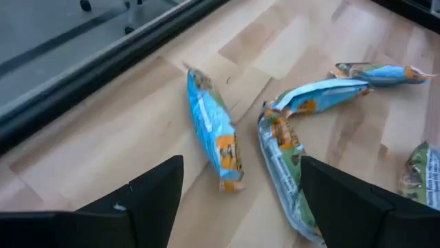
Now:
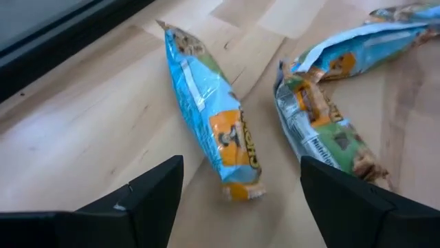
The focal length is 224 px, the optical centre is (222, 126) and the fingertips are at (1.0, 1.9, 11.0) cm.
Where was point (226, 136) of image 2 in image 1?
[224, 151]
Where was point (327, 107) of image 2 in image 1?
[290, 137]
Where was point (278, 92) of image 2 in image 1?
[260, 123]
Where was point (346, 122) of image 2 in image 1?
[301, 148]
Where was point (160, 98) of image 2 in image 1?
[180, 116]
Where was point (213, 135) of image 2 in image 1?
[217, 149]
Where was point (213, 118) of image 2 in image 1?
[217, 138]
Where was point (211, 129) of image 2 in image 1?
[216, 146]
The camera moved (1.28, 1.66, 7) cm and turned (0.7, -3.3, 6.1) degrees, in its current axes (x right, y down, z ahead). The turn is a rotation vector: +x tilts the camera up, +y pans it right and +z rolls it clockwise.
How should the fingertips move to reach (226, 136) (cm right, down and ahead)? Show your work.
In image 1: (224, 151)
Lens distortion: small
Without the rotation = (224, 151) rotated by (-0.7, 3.3, -6.1) degrees = (240, 153)
Parallax in y = 153 − 136 = 17 px
Pixels from centre = 153 − 126 = 27 px
Depth = (focal length × move down − pixels from centre × move ahead) ÷ parallax = (224 × 1.66 − 27 × 7) ÷ 17 = (371.84 − 189) ÷ 17 = 182.84 ÷ 17 = 10.8 cm
Right of the camera = (x − centre x) × depth ÷ focal length = (226 − 222) × 10.8 ÷ 224 = 0.2 cm
Down from the camera = (y − centre y) × depth ÷ focal length = (136 − 126) × 10.8 ÷ 224 = 0.5 cm
Offset = (right, down, depth) − fingertips = (0.2, 0.5, 10.8) − (1.0, 1.9, 11.0) = (-0.8, -1.4, -0.2) cm
Is that point where the fingertips would close? maybe
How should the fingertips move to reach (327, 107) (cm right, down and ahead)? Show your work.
In image 1: (290, 137)
Lens distortion: small
Without the rotation = (290, 137) rotated by (-0.7, 3.3, -6.1) degrees = (305, 132)
Parallax in y = 132 − 107 = 25 px
Pixels from centre = 132 − 126 = 6 px
Depth = (focal length × move down − pixels from centre × move ahead) ÷ parallax = (224 × 1.66 − 6 × 7) ÷ 25 = (371.84 − 42) ÷ 25 = 329.84 ÷ 25 = 13.2 cm
Right of the camera = (x − centre x) × depth ÷ focal length = (327 − 222) × 13.2 ÷ 224 = 6.2 cm
Down from the camera = (y − centre y) × depth ÷ focal length = (107 − 126) × 13.2 ÷ 224 = -1.1 cm
Offset = (right, down, depth) − fingertips = (6.2, -1.1, 13.2) − (1.0, 1.9, 11.0) = (5.2, -3.0, 2.2) cm
Is that point where the fingertips would close? no
